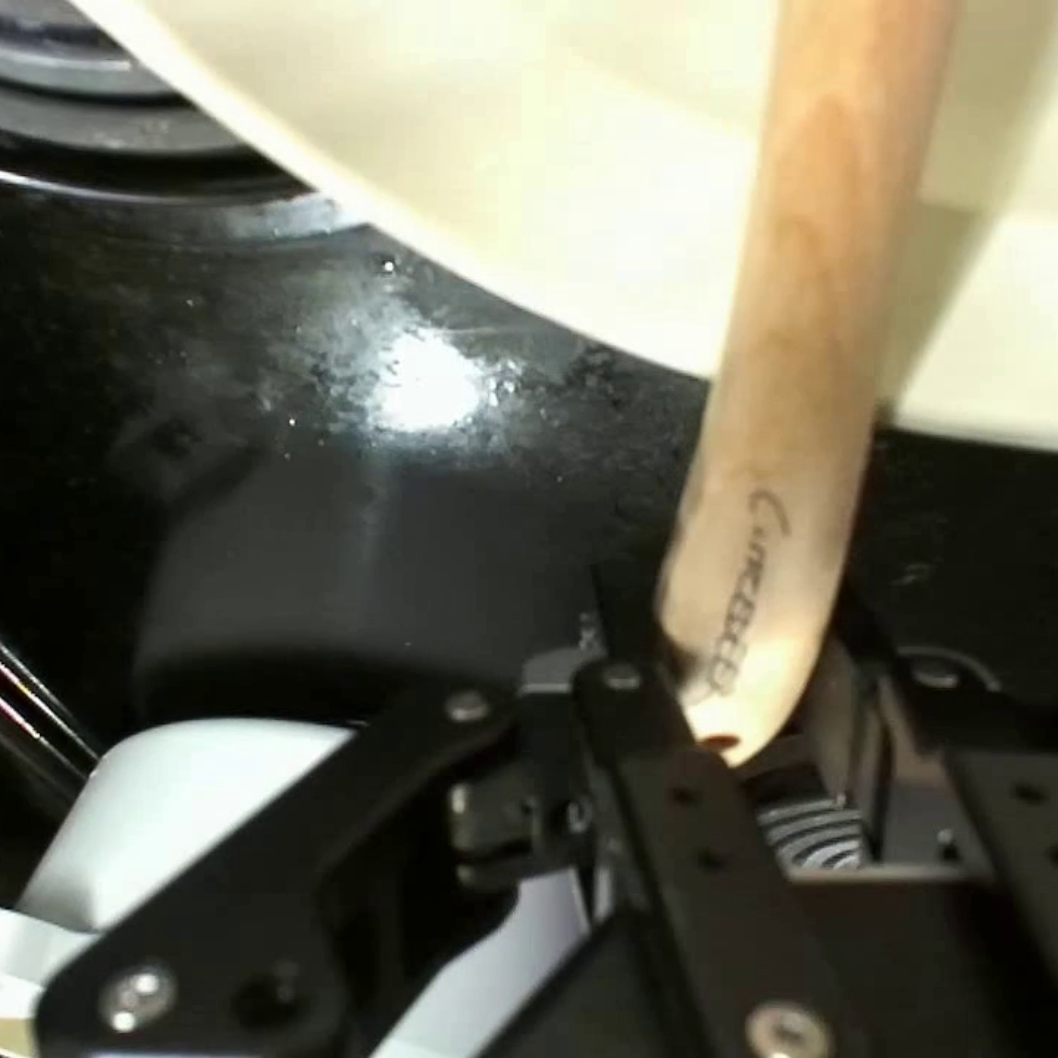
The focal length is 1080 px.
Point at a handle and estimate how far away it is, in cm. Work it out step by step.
Location: (766, 512)
Endpoints: (723, 356), (875, 388)
Size in pixels = sqrt((875 - 723)^2 + (388 - 356)^2) = 155 px
Physical size: about 1.9 cm
Depth = focal length * physical size / size in pixels = 1080 * 1.9 / 155 = 13.2 cm
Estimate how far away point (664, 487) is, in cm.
26.5
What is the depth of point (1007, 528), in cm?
25.8
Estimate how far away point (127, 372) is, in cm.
25.9
